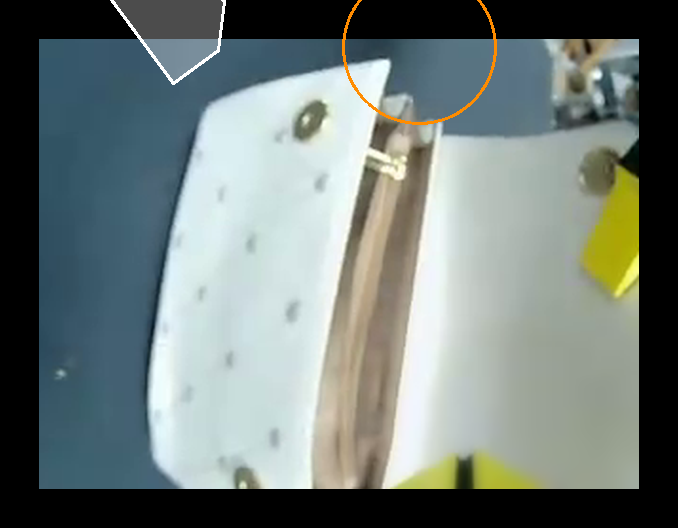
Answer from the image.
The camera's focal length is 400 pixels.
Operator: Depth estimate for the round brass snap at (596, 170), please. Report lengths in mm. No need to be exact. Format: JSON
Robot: {"answer_mm": 130}
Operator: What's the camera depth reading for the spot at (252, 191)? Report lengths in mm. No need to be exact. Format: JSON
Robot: {"answer_mm": 189}
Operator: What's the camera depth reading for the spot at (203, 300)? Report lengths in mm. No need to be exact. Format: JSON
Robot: {"answer_mm": 196}
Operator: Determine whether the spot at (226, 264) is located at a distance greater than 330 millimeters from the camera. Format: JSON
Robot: {"answer": false}
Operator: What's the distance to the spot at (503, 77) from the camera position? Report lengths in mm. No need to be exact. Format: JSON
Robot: {"answer_mm": 483}
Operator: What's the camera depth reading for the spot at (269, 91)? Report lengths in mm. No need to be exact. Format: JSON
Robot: {"answer_mm": 201}
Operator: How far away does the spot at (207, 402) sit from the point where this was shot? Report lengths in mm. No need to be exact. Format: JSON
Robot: {"answer_mm": 183}
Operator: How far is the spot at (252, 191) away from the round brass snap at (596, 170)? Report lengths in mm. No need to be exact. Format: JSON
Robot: {"answer_mm": 151}
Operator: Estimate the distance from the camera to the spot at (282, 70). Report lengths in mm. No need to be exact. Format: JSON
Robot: {"answer_mm": 280}
